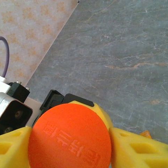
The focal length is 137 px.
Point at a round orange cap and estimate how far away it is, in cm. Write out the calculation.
Pixel: (71, 136)
Edge pixels: (30, 135), (109, 135)
Size in pixels = 109 - 30 = 79 px
True size ≈ 4.7 cm
Depth = focal length · true size / size in pixels = 137 · 4.7 / 79 = 8.2 cm
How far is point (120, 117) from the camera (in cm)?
36.3
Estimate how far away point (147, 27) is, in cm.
40.7
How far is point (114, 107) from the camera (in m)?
0.382
